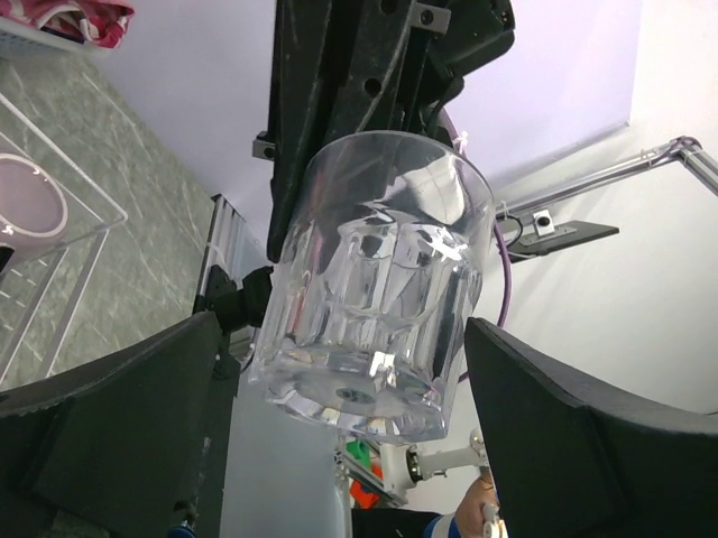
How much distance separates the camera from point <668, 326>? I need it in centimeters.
147.6
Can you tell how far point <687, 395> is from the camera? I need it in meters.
1.766
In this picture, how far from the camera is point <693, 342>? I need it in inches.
60.9
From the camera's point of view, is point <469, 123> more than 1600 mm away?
Nope
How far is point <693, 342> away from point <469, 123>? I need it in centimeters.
131.0
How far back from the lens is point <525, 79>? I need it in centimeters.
81.8
